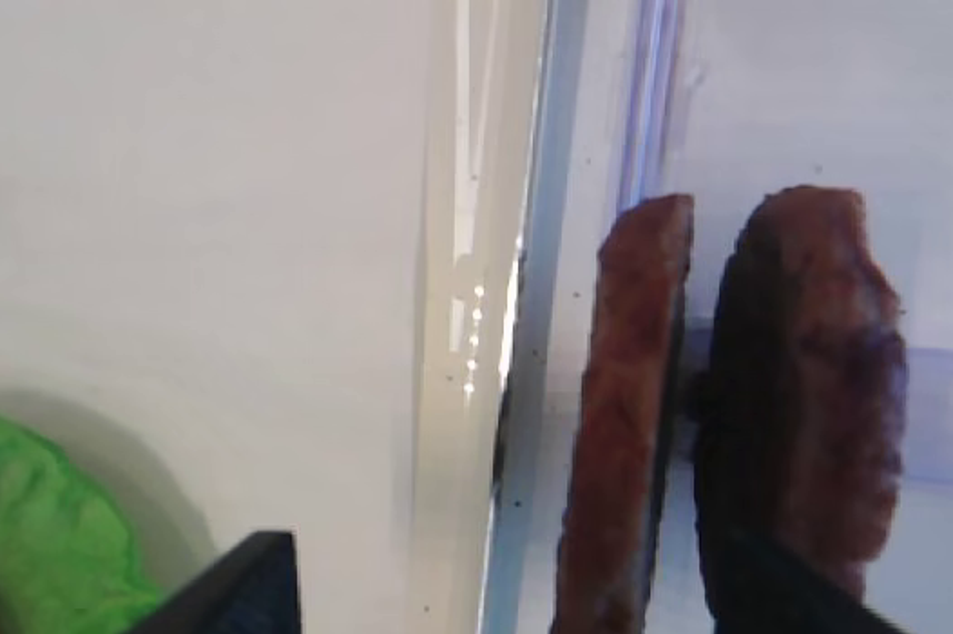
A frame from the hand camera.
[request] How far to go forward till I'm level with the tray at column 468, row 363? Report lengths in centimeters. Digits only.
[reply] 10.4
